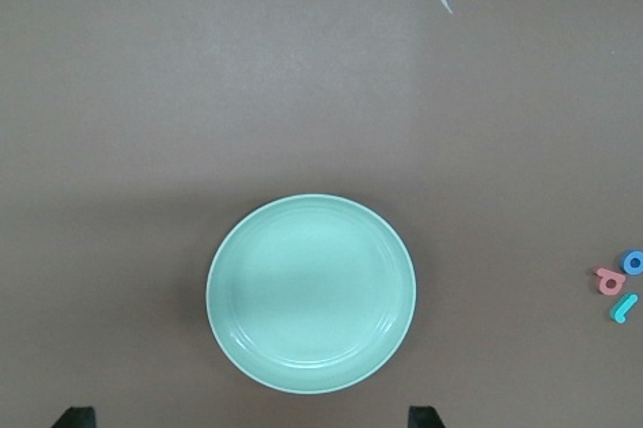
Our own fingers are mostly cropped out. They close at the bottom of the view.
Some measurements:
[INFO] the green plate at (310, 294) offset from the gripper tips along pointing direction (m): 0.35
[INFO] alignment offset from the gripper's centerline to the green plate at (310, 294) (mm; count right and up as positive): (+33, -43)
